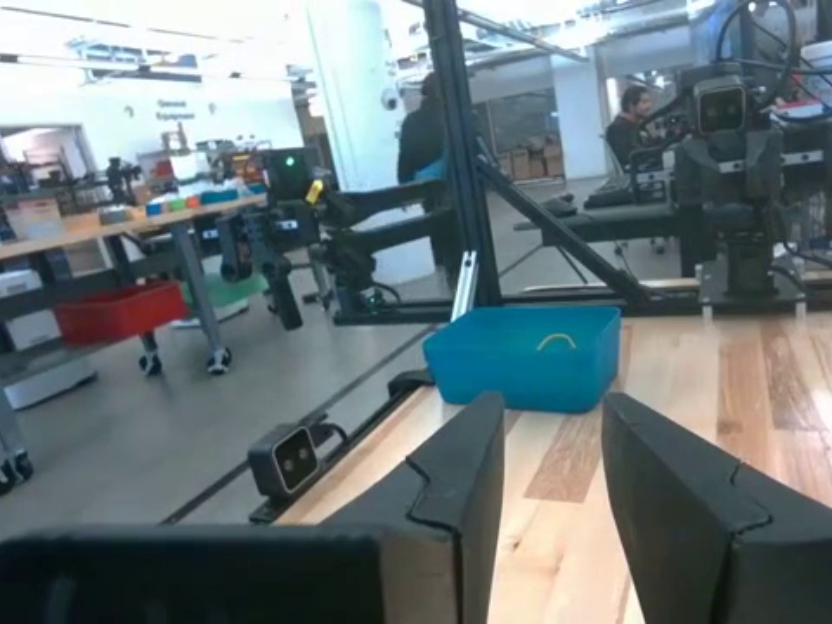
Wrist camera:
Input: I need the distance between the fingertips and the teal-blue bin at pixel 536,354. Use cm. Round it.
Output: approx. 41 cm
